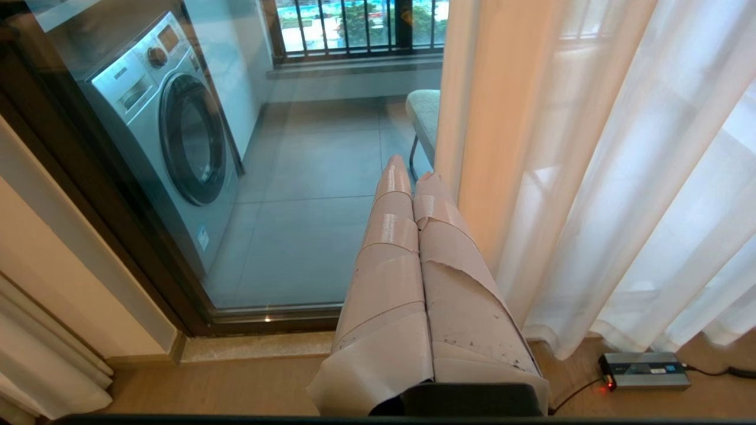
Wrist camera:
If you measured from the camera, would the balcony door at pixel x=307, y=195 or the small grey power adapter at pixel x=644, y=371 be closer? The balcony door, I think.
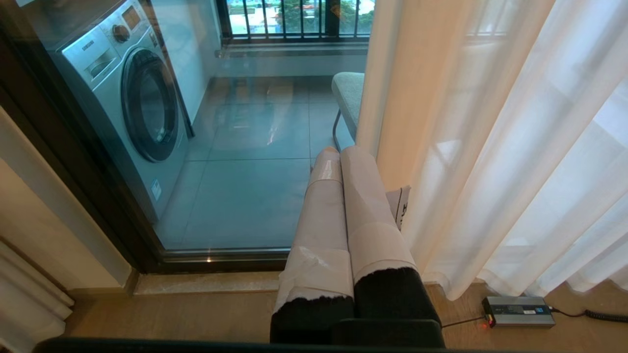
If you measured from the camera, would the grey power adapter at pixel x=519, y=311 or the washing machine at pixel x=132, y=102 be closer? The washing machine, I think.
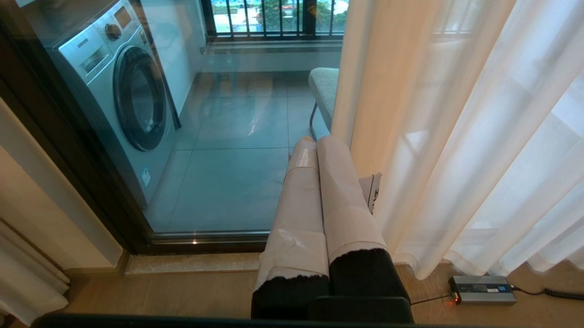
If you measured from the camera, would the washing machine at pixel x=123, y=91 or the small power box at pixel x=483, y=289 be closer? The washing machine, I think.
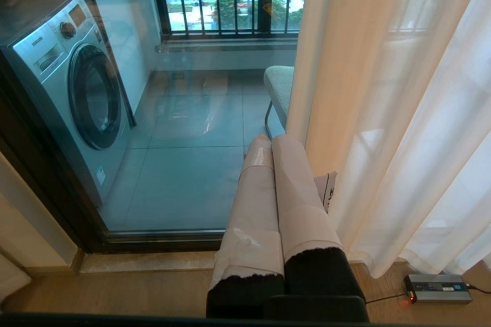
If you measured from the camera, would the washing machine at pixel x=69, y=95 or the small grey box at pixel x=439, y=288 be closer? The washing machine, I think.
